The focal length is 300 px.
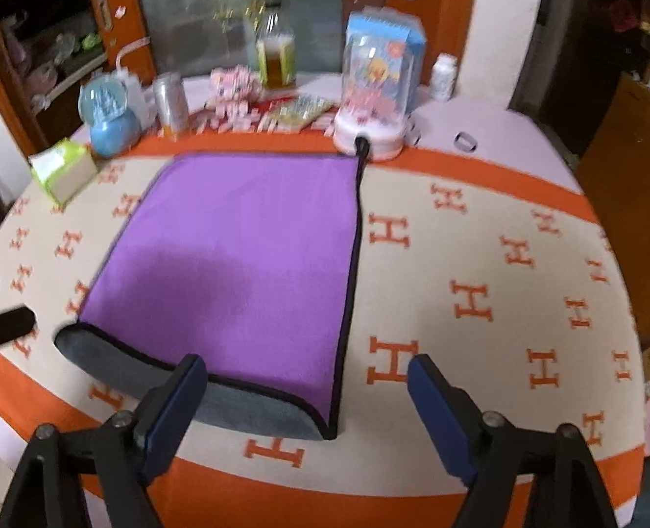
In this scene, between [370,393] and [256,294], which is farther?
[256,294]

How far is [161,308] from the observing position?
0.866 feet

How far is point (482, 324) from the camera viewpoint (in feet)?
0.89

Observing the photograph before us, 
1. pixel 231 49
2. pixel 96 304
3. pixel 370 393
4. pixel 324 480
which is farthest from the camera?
pixel 231 49

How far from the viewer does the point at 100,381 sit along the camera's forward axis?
0.22m

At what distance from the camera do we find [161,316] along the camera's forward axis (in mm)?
259

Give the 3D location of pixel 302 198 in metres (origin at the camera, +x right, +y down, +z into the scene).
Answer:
(-0.026, -0.078, 0.348)

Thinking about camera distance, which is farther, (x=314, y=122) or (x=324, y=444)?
(x=314, y=122)

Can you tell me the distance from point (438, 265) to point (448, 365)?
110 millimetres

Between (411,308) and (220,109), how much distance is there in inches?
18.26

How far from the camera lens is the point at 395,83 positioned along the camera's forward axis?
319 mm

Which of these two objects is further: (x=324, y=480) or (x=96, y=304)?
(x=96, y=304)

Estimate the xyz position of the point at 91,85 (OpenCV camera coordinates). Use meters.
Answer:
(-0.390, -0.315, 0.326)

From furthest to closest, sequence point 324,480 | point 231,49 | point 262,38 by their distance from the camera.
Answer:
point 231,49, point 262,38, point 324,480

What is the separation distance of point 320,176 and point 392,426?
0.29 m

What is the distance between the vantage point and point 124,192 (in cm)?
36.4

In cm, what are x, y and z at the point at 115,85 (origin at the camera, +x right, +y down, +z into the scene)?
(-34.9, -31.2, 35.1)

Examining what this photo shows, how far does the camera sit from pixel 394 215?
0.34 meters

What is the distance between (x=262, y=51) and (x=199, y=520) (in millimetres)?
679

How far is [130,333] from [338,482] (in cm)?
23.7

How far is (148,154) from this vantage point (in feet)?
1.36

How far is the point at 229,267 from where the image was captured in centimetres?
29.3

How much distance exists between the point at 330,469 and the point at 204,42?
900 millimetres
